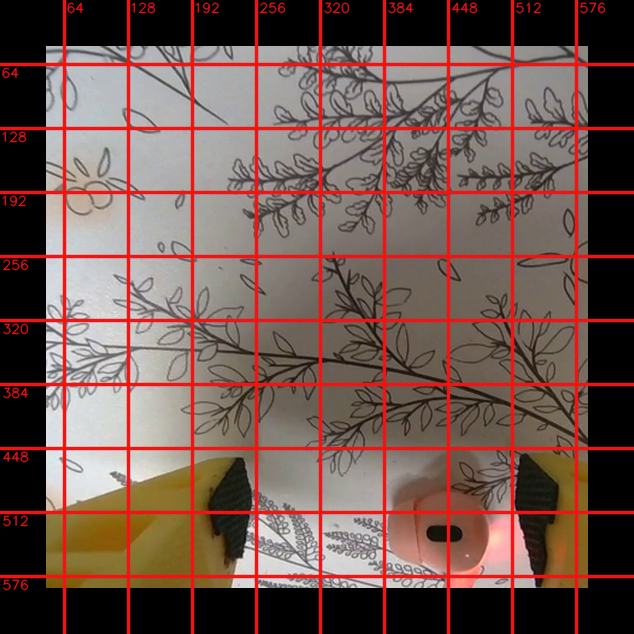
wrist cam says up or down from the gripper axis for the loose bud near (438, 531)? Down
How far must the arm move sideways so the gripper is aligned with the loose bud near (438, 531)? Right: 1.1 centimeters
